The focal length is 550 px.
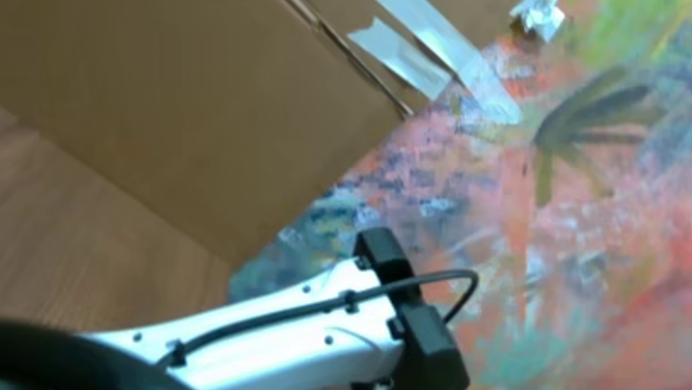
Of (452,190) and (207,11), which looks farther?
(452,190)

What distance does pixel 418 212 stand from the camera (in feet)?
3.452

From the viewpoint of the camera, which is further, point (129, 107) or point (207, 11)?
point (129, 107)

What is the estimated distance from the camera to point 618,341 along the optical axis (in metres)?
1.284

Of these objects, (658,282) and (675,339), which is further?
(675,339)

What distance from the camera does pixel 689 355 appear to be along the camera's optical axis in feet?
4.372

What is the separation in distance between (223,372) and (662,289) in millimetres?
1220

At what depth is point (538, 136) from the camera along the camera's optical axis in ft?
3.263

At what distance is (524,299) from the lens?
1.188m

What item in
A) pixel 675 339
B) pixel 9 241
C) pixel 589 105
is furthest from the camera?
pixel 675 339

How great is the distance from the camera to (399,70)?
0.905m

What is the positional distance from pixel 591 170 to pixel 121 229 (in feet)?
2.776

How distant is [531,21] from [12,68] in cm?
80.2

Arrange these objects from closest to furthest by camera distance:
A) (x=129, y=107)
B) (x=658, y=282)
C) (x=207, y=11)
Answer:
(x=207, y=11), (x=129, y=107), (x=658, y=282)

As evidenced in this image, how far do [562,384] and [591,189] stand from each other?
0.568 metres

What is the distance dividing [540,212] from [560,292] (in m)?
0.230

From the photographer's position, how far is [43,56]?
85.1 centimetres

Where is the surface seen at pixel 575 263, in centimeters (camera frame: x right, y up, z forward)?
(49.1, -14.7, 115.1)

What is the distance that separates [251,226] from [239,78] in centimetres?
27.6

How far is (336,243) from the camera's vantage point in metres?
1.075

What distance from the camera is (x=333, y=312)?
321mm

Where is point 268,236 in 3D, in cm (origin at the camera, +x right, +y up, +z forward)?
(-14.4, -7.9, 103.8)

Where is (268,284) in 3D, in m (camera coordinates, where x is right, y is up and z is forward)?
(-0.155, -0.181, 1.110)
